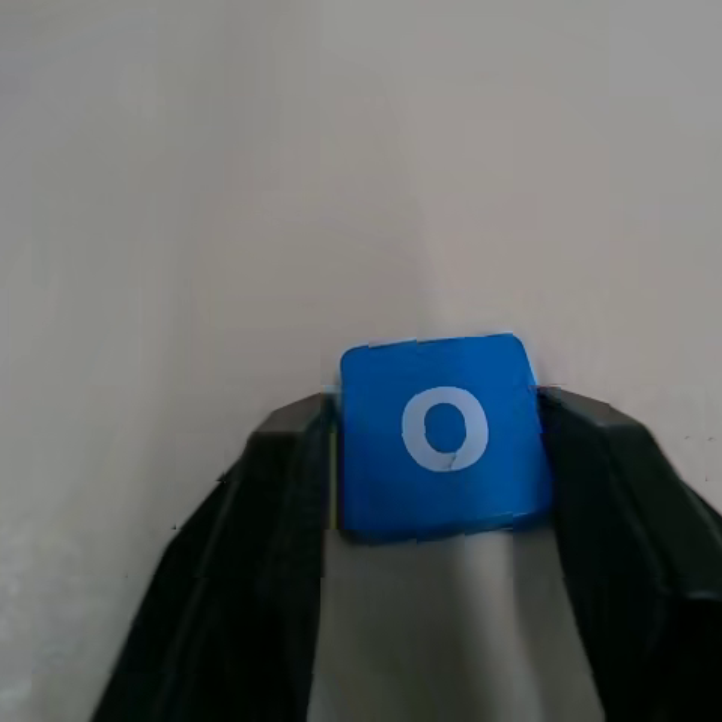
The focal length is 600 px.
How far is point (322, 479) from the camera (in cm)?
8.9
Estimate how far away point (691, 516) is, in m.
0.064
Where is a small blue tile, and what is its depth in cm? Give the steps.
Pixel: (442, 436)
Edge pixels: (340, 447), (541, 429)
Size in the image = √((541 − 340)² + (447 − 429)²) = 202 px
True size ≈ 3.2 cm
Depth = focal length × true size ÷ size in the image = 600 × 3.2 ÷ 202 = 9.5 cm
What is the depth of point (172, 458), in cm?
10.3
